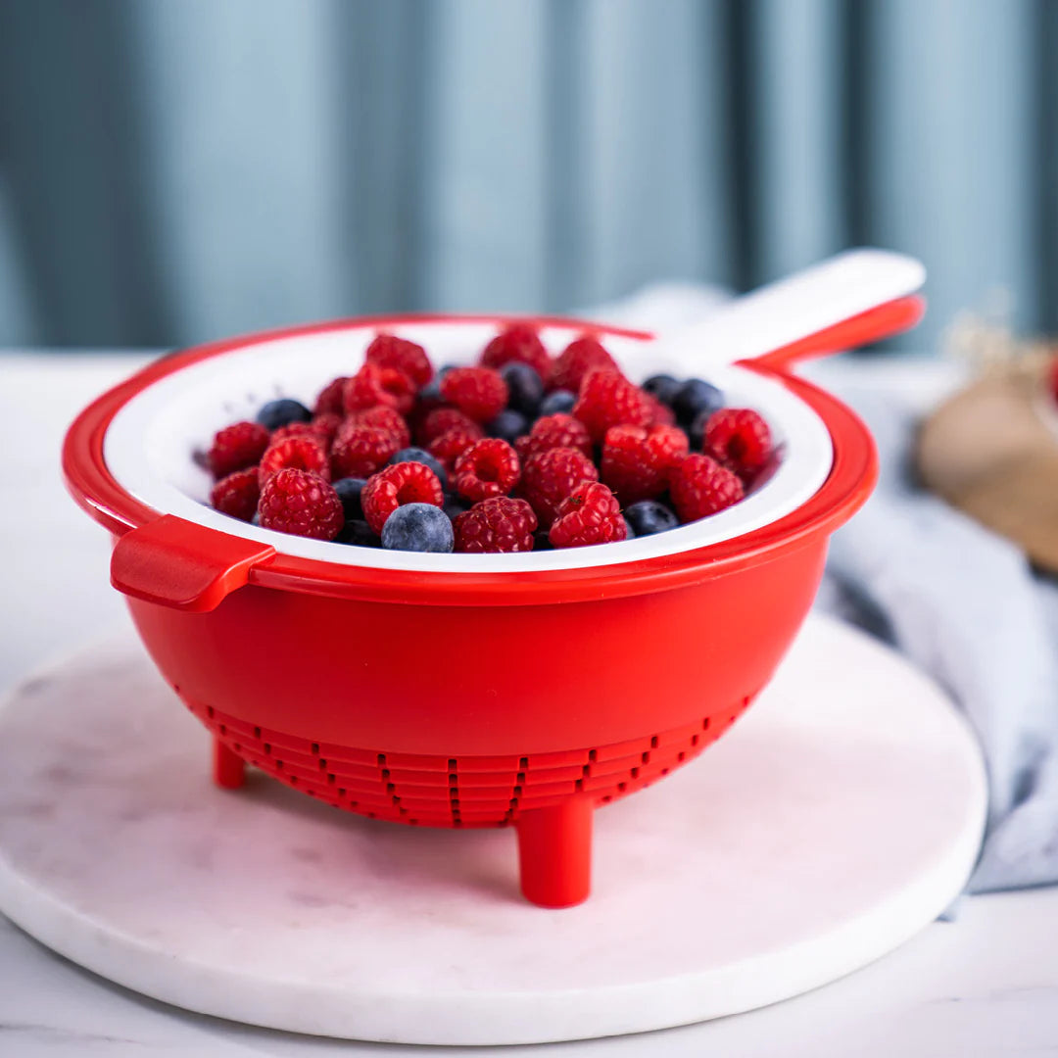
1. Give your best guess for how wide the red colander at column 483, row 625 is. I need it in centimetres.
The red colander at column 483, row 625: about 17.5 cm.
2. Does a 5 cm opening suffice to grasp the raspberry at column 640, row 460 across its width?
Yep
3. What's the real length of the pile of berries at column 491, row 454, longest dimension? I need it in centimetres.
Estimated 14.7 cm.
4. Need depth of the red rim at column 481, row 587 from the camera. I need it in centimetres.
It's about 47.8 cm away.
